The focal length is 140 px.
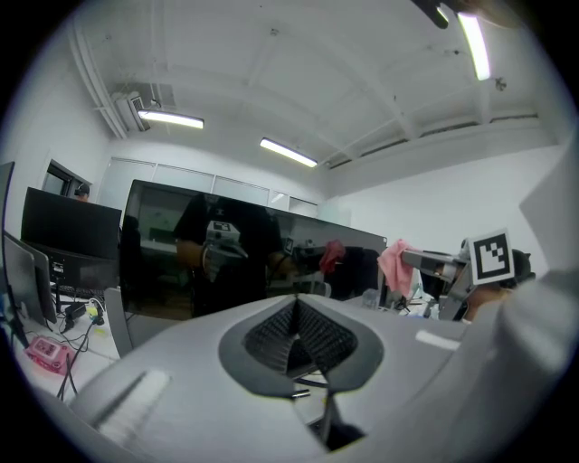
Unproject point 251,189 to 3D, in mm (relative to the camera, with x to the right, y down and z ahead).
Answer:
(-830, -829, 2721)

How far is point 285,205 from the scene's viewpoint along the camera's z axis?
311.7cm

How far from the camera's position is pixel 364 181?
286.0 centimetres

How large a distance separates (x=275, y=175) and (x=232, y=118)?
161.3cm

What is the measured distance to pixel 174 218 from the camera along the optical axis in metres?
0.140

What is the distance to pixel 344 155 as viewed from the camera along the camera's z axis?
3254 mm

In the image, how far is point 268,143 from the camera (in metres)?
2.083

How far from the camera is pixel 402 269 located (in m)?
0.207

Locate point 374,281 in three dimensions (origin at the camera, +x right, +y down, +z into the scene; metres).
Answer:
(0.254, 0.163, 0.368)

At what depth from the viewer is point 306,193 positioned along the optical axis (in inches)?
135.75

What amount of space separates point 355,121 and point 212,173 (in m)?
3.000

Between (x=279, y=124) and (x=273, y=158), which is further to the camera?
(x=273, y=158)

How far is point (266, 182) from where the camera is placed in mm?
2894

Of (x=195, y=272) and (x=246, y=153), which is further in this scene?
(x=246, y=153)

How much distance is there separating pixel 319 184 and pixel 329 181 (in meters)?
0.409

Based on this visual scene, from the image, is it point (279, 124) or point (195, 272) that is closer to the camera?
point (195, 272)

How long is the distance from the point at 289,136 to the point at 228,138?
1.370 meters

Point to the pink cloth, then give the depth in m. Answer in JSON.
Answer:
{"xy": [396, 265], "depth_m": 0.212}

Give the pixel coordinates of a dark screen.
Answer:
(163,253)
